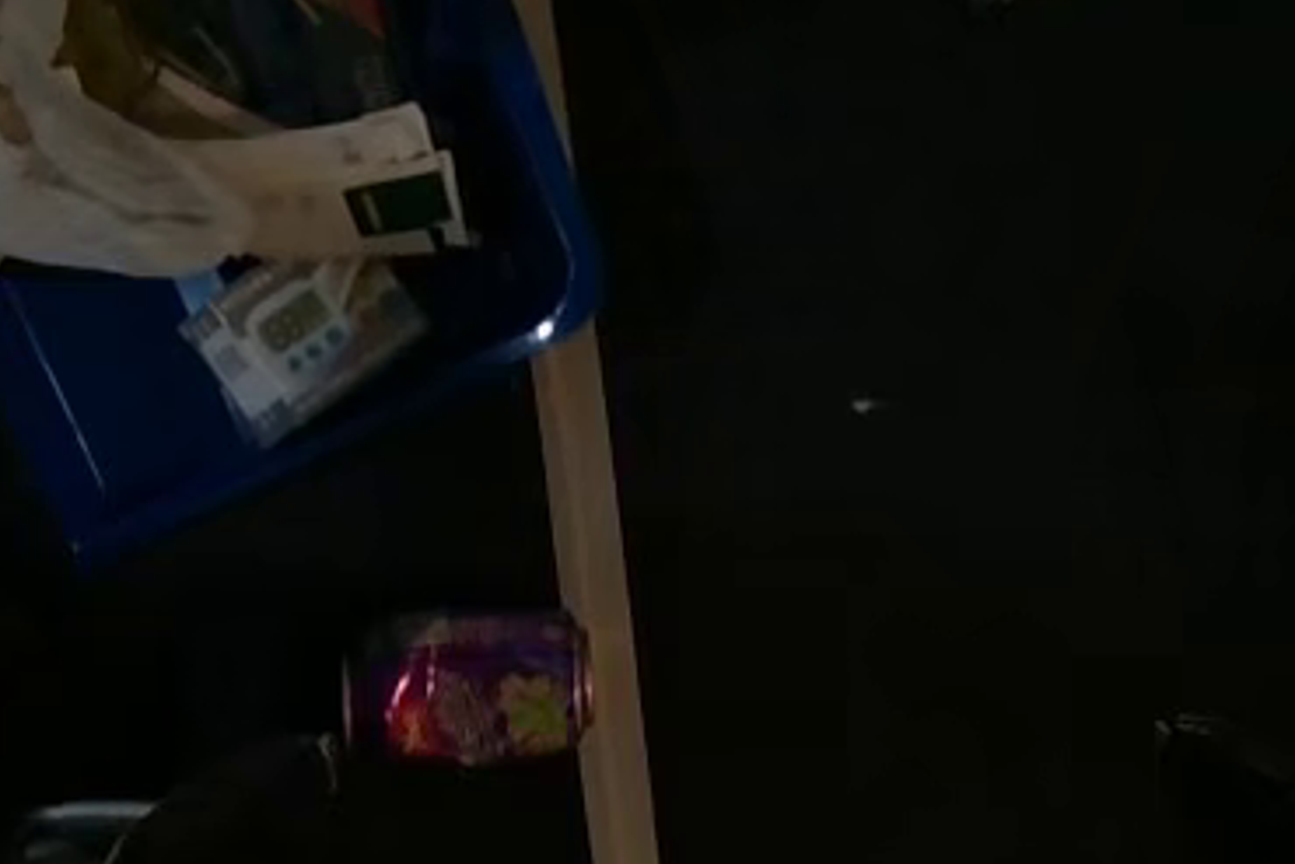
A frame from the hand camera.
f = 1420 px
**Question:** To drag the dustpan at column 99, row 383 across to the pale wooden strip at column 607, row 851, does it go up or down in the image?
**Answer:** Down.

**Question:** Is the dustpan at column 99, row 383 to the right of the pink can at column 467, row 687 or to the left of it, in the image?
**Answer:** Left.

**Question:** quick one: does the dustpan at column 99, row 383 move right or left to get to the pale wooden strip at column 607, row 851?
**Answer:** Right.

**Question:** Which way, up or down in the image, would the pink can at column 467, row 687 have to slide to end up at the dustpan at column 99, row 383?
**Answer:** Up.

